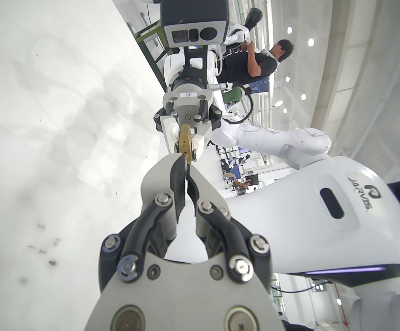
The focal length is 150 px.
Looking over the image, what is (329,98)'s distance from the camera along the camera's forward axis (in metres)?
4.107

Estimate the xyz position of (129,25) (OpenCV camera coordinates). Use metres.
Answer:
(-0.714, -1.702, 1.693)

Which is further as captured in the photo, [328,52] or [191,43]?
[328,52]

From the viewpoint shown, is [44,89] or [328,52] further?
[328,52]

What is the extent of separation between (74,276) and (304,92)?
6721 mm

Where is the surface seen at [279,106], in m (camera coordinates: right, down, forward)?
(3.402, -2.263, 5.475)

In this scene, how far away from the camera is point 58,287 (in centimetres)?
16.0

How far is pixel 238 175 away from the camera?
18.592 ft

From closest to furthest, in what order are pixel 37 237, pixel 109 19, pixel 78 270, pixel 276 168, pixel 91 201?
pixel 37 237 < pixel 78 270 < pixel 91 201 < pixel 109 19 < pixel 276 168

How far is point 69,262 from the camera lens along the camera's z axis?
0.180 metres

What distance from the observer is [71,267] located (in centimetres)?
18.0

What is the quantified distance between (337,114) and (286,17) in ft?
10.636

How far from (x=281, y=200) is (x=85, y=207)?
41.4 centimetres

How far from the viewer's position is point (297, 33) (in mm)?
3981

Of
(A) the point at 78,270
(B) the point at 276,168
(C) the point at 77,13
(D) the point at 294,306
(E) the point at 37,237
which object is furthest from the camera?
(B) the point at 276,168

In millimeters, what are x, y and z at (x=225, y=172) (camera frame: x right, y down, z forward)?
(1426, 198, 5857)

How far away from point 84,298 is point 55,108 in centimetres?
27.0

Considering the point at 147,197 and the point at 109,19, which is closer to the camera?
the point at 147,197

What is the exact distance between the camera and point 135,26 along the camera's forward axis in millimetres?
1844

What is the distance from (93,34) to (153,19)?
3.185m

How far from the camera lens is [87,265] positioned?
0.201 m

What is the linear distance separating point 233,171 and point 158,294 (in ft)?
19.648

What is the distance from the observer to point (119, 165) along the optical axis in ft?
1.021
